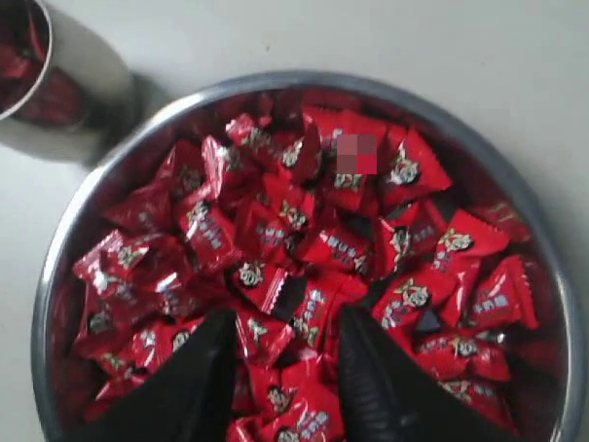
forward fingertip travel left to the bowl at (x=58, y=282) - 103 millimeters
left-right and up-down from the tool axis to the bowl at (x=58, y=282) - Left: 108 millimeters, down: 39 millimeters
